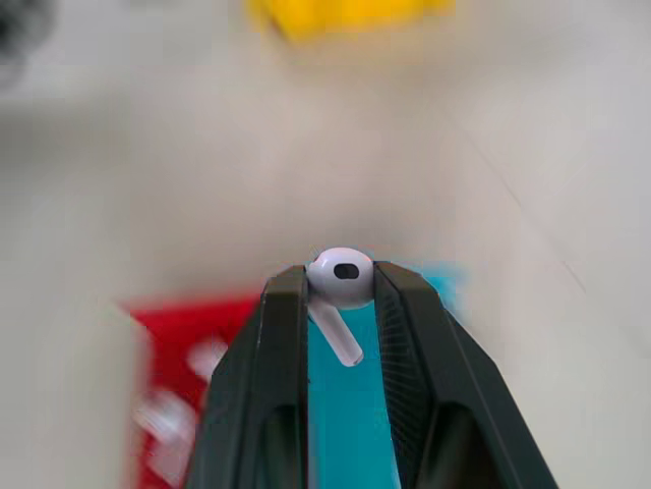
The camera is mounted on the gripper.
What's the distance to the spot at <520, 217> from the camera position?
24.1 centimetres
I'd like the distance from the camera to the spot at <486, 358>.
6.5 centimetres
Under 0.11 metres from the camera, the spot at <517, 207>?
no
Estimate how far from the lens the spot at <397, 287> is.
7.7 centimetres
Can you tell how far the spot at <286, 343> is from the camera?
6.4 centimetres
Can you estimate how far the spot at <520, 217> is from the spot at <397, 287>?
19.7 centimetres
